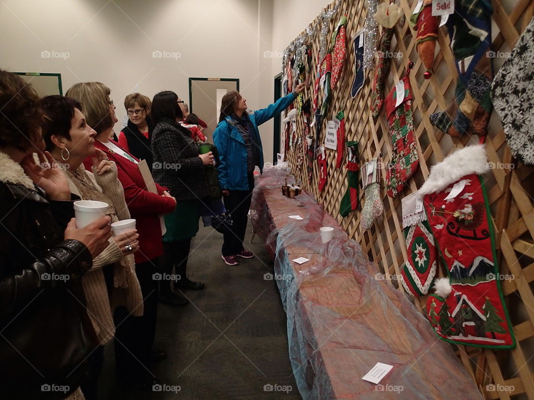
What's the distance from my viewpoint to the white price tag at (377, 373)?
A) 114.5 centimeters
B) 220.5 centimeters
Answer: A) 114.5 centimeters
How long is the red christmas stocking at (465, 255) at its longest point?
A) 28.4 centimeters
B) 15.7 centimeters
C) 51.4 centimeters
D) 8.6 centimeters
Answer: C) 51.4 centimeters
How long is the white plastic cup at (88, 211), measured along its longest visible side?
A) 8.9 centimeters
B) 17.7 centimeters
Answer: A) 8.9 centimeters
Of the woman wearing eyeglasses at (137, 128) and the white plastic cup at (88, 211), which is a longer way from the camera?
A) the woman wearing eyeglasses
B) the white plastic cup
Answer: A) the woman wearing eyeglasses
